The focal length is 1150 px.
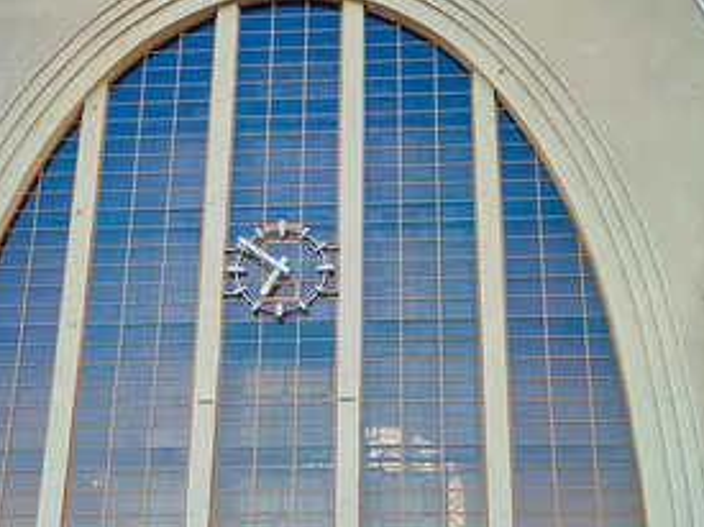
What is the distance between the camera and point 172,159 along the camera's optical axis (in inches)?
1182

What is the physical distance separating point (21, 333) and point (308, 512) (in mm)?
8533

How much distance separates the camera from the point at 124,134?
100ft

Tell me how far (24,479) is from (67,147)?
356 inches

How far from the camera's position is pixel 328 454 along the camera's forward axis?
26.1 metres

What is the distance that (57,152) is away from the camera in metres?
30.4

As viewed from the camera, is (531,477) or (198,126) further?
(198,126)

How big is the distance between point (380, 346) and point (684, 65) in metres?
10.6

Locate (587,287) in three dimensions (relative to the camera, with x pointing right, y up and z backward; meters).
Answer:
(5.69, -0.60, -27.79)

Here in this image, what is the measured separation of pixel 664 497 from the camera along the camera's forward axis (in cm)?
2489

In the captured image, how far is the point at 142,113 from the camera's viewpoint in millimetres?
30775

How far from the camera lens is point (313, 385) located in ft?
88.4

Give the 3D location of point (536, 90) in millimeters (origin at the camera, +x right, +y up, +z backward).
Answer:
(4697, 4388, -29583)

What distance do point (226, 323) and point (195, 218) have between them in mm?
3111

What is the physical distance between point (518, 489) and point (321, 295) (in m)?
6.63

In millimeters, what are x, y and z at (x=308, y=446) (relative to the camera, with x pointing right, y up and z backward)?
(-1001, -4209, -26229)

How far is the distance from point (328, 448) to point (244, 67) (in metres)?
11.0

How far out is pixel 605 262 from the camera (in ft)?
90.3

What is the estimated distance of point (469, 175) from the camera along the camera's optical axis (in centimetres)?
2921
